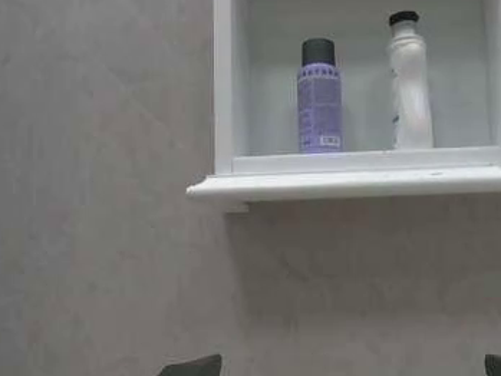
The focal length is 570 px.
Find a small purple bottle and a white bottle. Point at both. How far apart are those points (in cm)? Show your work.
Small purple bottle: pixel (317, 78), depth: about 55.4 cm
White bottle: pixel (414, 134), depth: about 54.9 cm
Difference in the image plane: about 10.9 cm
Depth difference = 55.4 - 54.9 = 0.5 cm
Total distance = sqrt(difference in the image plane^2 + depth difference^2) = sqrt(10.9^2 + 0.5^2) = 10.9 cm
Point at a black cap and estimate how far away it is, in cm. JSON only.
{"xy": [317, 49], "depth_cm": 56.0}
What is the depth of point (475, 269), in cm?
61.3
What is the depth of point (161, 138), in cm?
65.3
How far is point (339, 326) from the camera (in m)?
0.621
